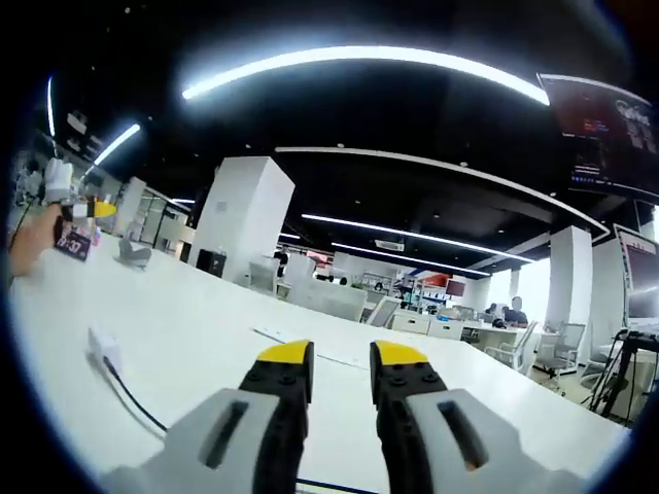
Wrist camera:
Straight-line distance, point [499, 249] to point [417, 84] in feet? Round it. 16ft.
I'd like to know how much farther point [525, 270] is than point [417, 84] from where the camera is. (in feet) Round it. 8ft.
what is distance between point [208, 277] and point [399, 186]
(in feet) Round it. 11ft.
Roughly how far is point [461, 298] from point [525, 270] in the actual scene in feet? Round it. 7ft.
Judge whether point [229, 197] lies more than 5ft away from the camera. Yes.
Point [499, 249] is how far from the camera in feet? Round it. 15ft.
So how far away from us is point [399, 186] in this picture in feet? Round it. 12ft.
